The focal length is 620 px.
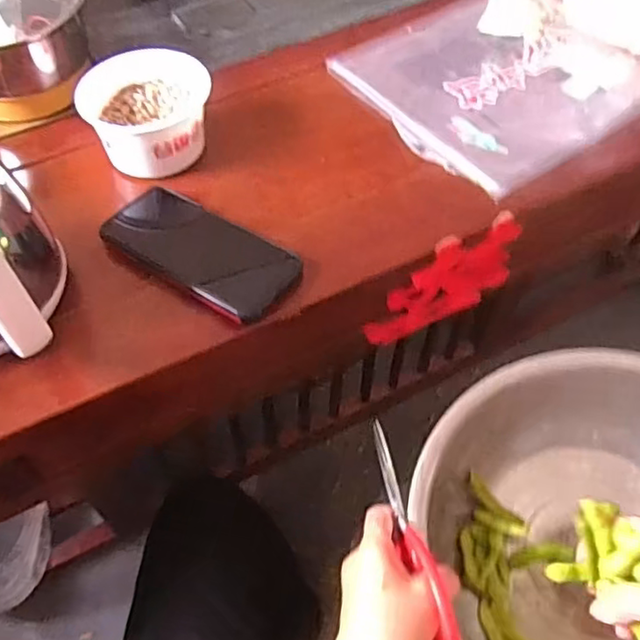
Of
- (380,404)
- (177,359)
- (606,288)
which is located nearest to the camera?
(177,359)

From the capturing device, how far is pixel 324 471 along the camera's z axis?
1.154m

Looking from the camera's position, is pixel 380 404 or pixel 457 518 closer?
pixel 457 518

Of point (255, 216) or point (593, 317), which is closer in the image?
point (255, 216)

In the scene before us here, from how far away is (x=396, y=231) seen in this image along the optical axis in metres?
0.525

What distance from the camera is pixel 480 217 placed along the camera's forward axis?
0.532 metres

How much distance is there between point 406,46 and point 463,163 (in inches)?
7.65

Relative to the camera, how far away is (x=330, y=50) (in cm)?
67.1

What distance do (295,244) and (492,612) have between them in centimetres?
32.8

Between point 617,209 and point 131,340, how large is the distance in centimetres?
54.9

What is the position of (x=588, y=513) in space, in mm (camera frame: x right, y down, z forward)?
(175, 126, 435)

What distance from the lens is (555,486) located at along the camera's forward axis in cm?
55.6

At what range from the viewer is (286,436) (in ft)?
3.608

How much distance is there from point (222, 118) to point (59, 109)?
0.586ft

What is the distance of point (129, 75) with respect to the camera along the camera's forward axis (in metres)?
0.566

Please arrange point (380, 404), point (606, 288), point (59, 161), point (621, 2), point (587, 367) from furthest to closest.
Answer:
point (606, 288) → point (380, 404) → point (621, 2) → point (59, 161) → point (587, 367)

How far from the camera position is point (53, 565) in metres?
1.018

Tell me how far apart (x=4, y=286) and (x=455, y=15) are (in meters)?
0.587

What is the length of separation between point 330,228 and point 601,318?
3.560 feet

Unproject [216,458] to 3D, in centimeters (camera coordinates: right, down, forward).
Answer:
(-17.3, 22.4, 100.9)

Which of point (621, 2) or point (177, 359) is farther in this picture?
point (621, 2)

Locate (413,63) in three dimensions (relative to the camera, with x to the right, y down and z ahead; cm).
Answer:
(9.7, -27.4, 65.6)

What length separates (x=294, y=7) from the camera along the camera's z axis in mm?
738
